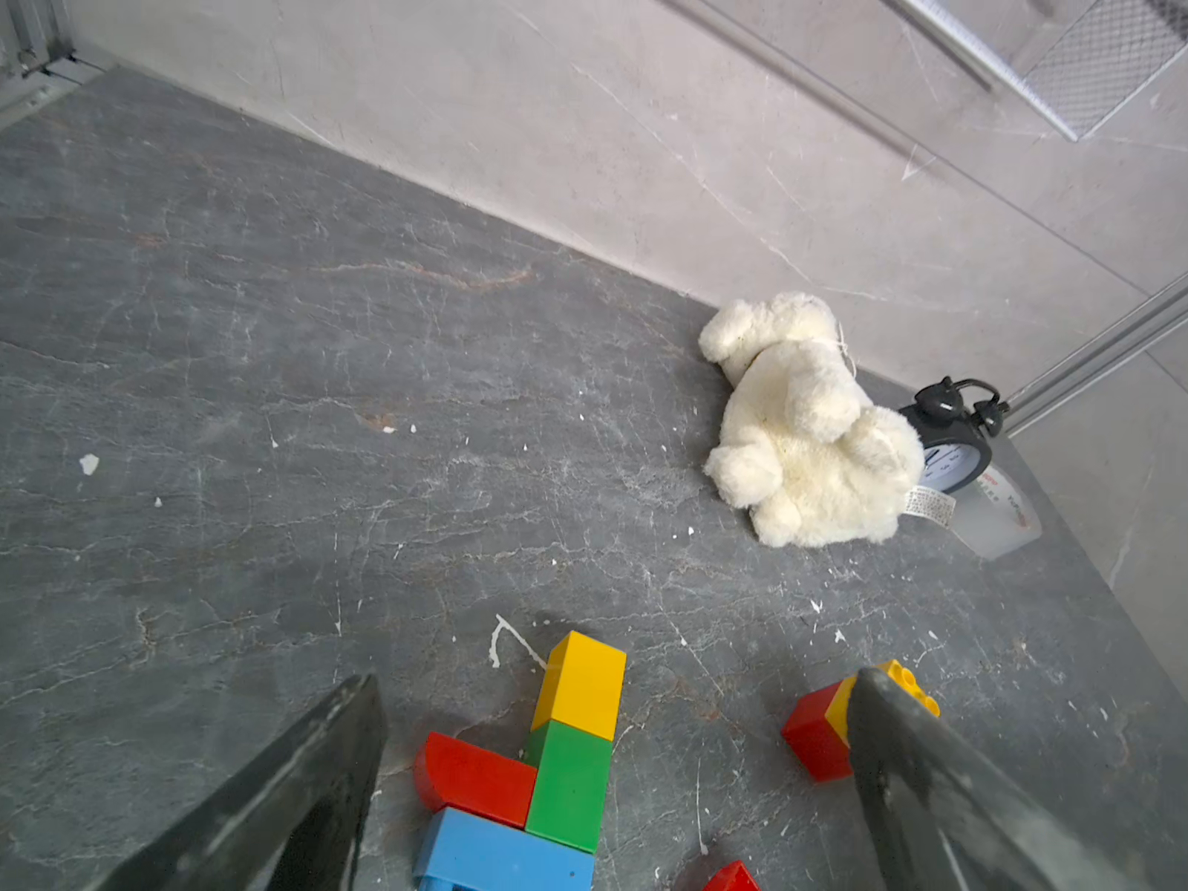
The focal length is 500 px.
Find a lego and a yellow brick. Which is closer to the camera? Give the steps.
Lego: pixel (465, 777), depth ≈ 19.6 cm
Yellow brick: pixel (579, 697), depth ≈ 23.2 cm
Comparison: 19.6 < 23.2
Answer: lego
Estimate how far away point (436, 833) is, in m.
0.186
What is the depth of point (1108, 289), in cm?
65.5
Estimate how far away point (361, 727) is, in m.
0.089
